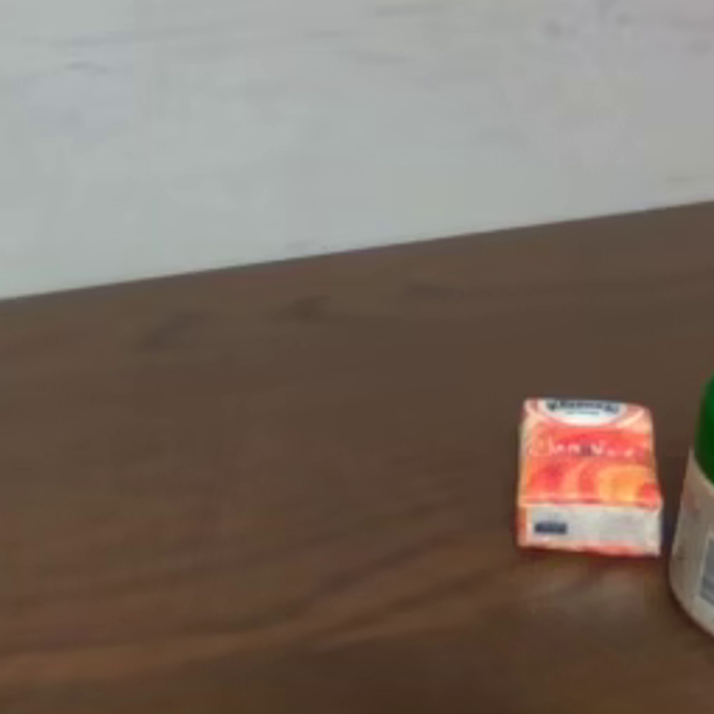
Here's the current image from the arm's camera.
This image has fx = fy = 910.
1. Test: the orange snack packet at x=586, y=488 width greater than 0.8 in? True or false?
True
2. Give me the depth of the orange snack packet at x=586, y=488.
34.0 cm, roughly.
